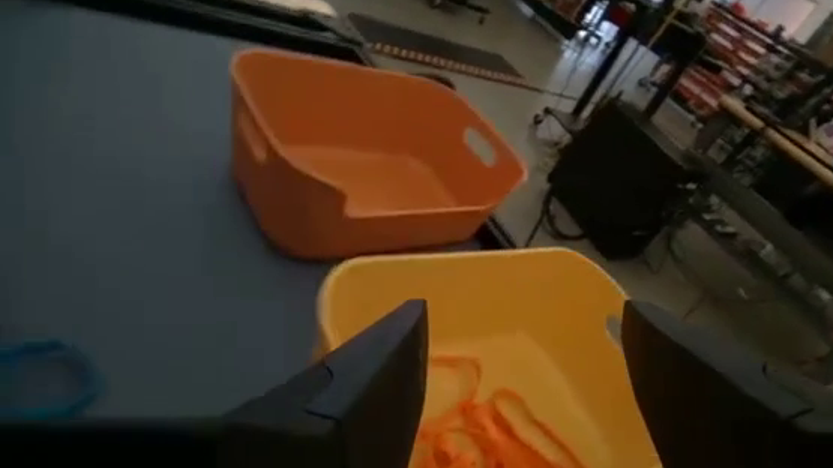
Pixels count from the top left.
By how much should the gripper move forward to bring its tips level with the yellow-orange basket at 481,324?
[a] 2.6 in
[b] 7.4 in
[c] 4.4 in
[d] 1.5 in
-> [b]
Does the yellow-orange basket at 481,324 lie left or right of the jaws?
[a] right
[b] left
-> [b]
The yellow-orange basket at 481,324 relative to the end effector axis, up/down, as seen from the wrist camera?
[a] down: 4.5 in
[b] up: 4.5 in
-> [a]
